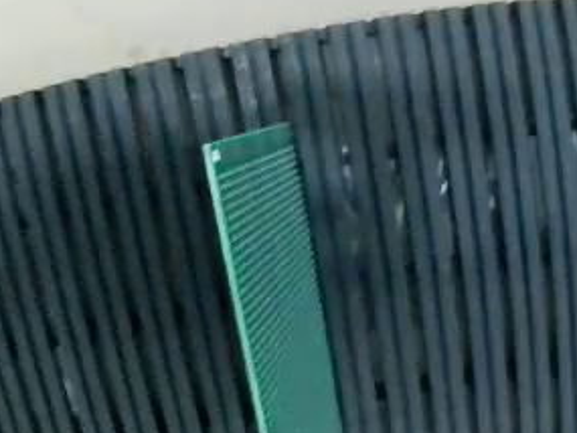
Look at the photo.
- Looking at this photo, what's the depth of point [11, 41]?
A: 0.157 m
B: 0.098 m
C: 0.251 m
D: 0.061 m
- C
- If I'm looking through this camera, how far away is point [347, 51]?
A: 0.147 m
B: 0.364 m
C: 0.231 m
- C
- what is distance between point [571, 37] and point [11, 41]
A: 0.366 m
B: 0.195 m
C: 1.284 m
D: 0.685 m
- B
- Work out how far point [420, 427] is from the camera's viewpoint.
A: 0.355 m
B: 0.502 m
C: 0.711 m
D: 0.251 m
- D
